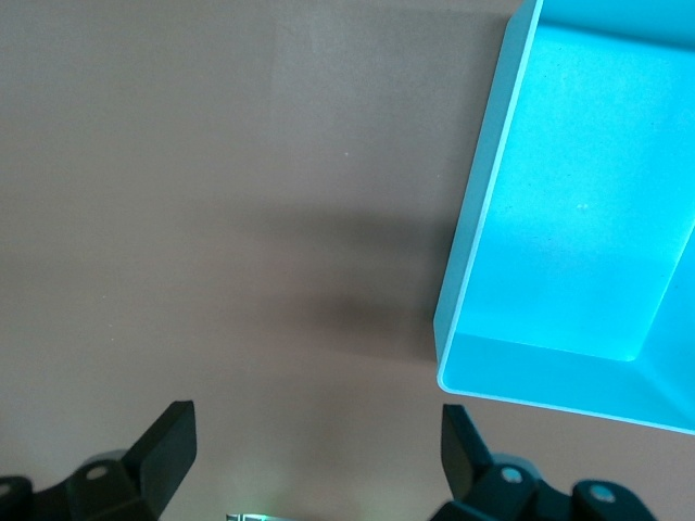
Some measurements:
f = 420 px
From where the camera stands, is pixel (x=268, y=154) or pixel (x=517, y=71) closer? pixel (x=517, y=71)
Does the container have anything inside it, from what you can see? The part of it that is in view looks empty.
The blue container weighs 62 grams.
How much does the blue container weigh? 62 grams
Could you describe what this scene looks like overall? The camera looks down on a plain greyish-brown surface with some soft shadows on it. A bright blue container sits at the upper right, partly out of frame. Two black gripper fingers reach in from the bottom edge.
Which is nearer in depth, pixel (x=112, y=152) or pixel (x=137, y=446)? pixel (x=137, y=446)
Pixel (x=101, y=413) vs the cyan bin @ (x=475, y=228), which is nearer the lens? the cyan bin @ (x=475, y=228)
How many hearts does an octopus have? An octopus has three hearts.
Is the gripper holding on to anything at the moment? No, its black fingers are apart with nothing held between them.
